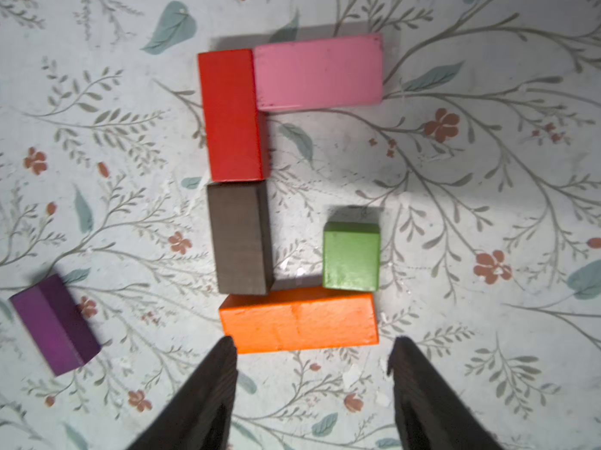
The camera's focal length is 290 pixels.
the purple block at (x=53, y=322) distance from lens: 190 millimeters.
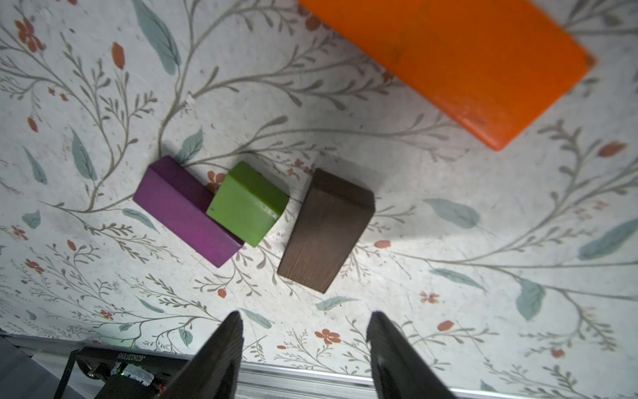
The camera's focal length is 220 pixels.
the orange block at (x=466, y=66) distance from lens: 64 millimeters.
